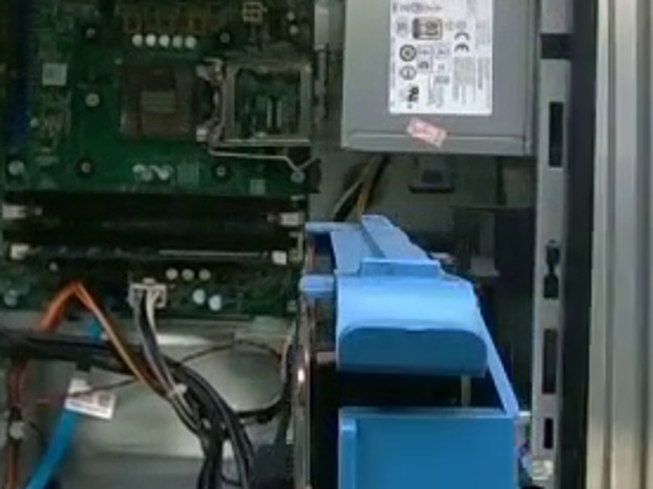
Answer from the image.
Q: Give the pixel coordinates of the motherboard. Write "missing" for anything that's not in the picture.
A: (x=112, y=72)
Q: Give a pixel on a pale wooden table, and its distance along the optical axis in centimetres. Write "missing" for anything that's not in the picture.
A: missing
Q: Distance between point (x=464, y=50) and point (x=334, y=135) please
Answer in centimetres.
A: 13.5
